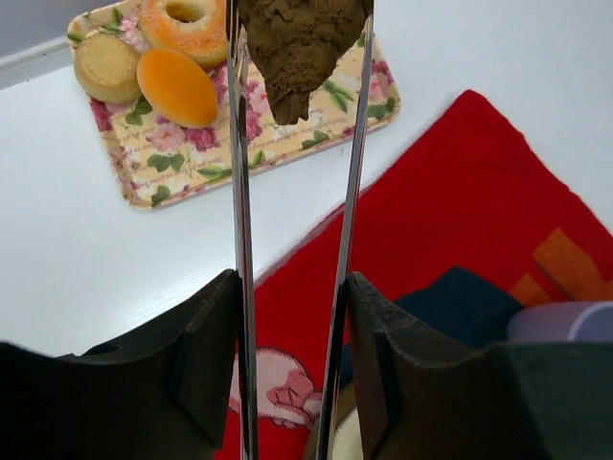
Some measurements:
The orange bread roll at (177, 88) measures 2.2 inches across.
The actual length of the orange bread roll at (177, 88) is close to 3.3 inches.
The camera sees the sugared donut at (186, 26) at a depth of 13.9 inches.
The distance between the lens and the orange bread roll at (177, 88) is 13.3 inches.
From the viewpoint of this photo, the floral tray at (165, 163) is 14.8 inches away.
